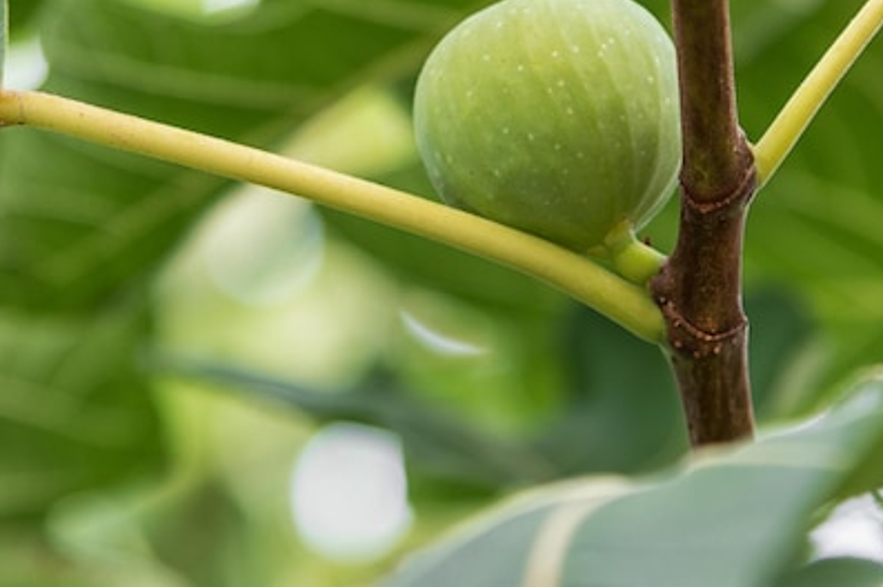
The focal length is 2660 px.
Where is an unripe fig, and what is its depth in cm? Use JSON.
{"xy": [554, 118], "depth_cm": 37.1}
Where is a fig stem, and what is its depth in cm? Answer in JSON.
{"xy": [336, 199], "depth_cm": 37.1}
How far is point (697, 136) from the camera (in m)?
0.36
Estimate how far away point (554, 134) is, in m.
0.37
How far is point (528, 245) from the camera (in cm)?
37.3
